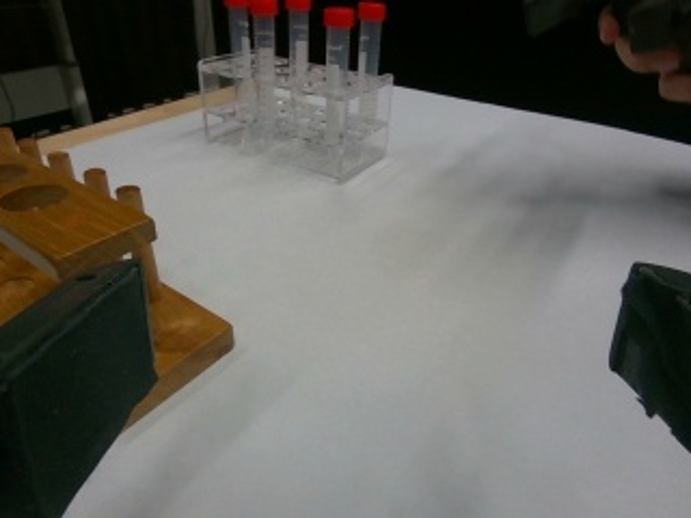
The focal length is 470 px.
Next, the distance between the spot at column 342, row 288 and the spot at column 566, row 409.
Options: 8.1 centimeters | 12.8 centimeters | 20.3 centimeters | 5.1 centimeters
Answer: 12.8 centimeters
The spot at column 156, row 411 — depth?
Options: 19.5 centimeters | 10.7 centimeters | 64.9 centimeters | 35.6 centimeters
Answer: 19.5 centimeters
The spot at column 342, row 288: more than 20 centimeters from the lens or not?
Options: No | Yes
Answer: Yes
So how far away from us is the spot at column 303, row 74 in this picture?
Options: 28.8 centimeters | 58.7 centimeters | 41.1 centimeters | 83.8 centimeters
Answer: 41.1 centimeters
From the camera, how far is the spot at column 398, row 121?
Options: 245.3 centimeters | 114.0 centimeters | 53.0 centimeters
Answer: 53.0 centimeters
